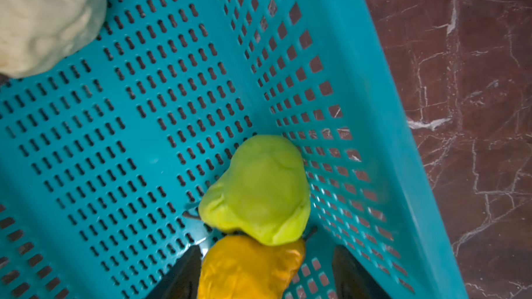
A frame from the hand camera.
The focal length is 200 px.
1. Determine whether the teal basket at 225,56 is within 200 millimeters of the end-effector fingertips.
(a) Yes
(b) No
(a)
